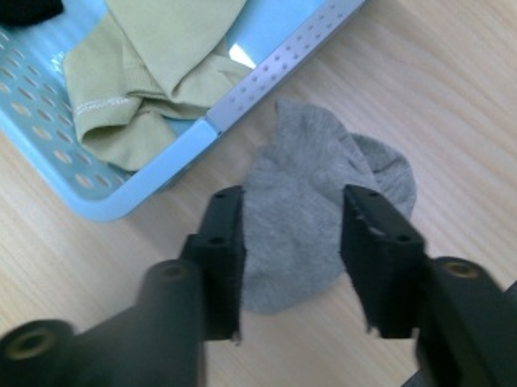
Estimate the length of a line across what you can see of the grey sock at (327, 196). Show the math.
Physical size ≈ 11.6 cm
Edge pixels: (280, 310), (354, 135)
Apparent size = √((354 − 280)² + (310 − 135)²) = 190 px
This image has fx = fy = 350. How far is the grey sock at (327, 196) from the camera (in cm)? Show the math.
Distance from the camera = focal length × physical size ÷ apparent size = 350 × 11.6 ÷ 190 = 21.4 cm
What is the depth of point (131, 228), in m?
0.228
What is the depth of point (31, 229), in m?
0.232
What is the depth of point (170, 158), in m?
0.141
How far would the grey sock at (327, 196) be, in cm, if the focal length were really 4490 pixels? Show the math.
Distance from the camera = focal length × physical size ÷ apparent size = 4490 × 11.6 ÷ 190 = 274.1 cm
